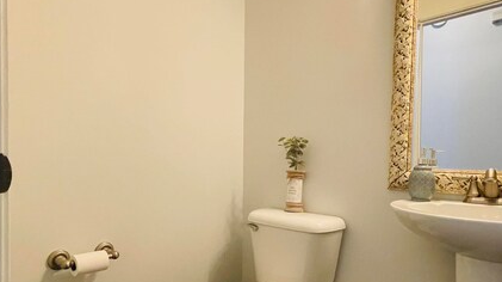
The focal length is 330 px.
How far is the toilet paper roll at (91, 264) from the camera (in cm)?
117.4
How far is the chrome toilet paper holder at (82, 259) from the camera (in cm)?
115.6
